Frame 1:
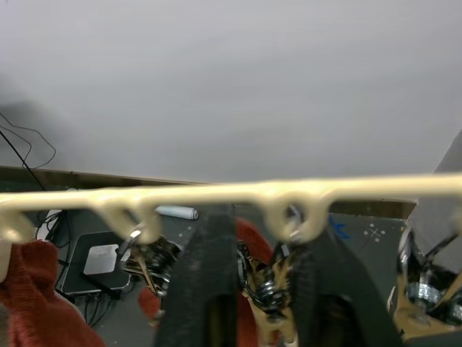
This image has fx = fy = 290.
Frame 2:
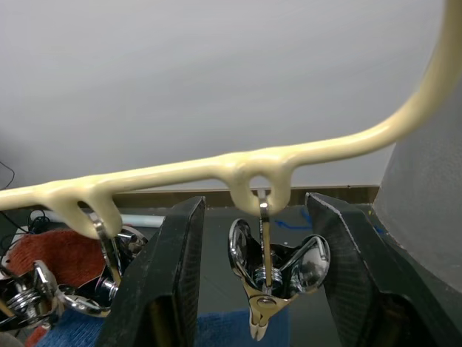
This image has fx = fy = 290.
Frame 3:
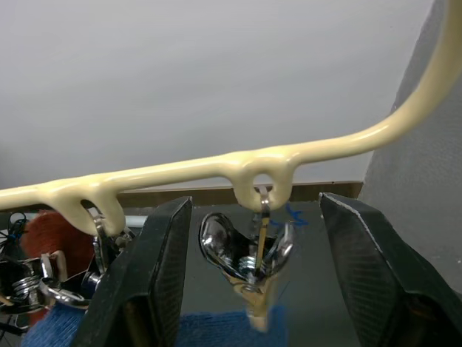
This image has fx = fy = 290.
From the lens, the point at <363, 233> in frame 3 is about 75 millimeters away.
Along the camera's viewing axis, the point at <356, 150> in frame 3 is 105 millimeters out.
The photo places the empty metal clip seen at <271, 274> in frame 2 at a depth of 92 millimeters.
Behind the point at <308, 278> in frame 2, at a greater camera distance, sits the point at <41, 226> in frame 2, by 991 millimeters.
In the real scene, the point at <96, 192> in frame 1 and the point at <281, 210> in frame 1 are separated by 49 millimeters, point to point.
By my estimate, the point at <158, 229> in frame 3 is 75 millimeters from the camera.
